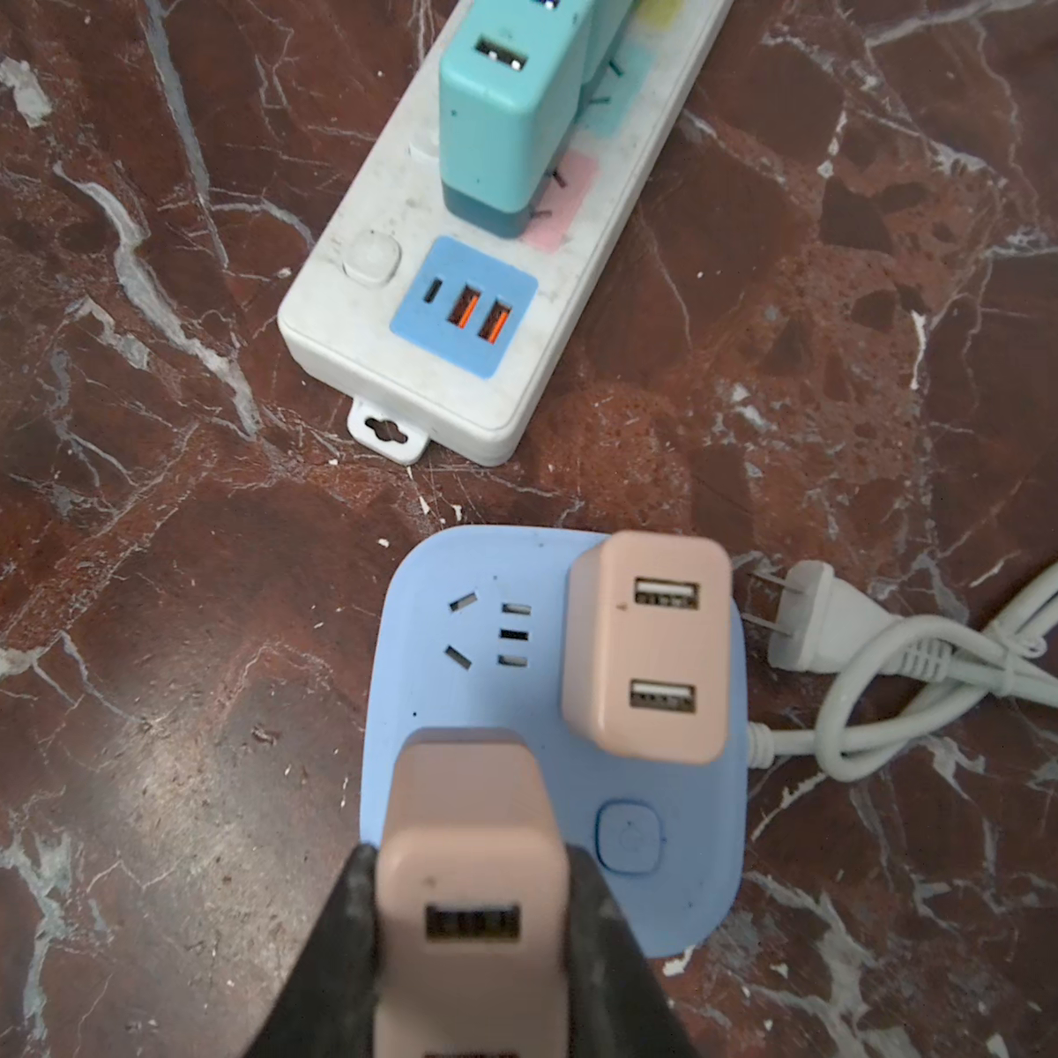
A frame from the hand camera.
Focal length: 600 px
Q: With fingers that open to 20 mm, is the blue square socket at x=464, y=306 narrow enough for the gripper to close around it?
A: no
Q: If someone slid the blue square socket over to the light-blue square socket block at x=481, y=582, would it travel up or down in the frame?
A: down
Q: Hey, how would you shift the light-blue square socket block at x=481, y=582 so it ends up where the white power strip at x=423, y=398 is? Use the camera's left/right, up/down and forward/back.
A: left: 16 mm, up: 49 mm, forward: 11 mm
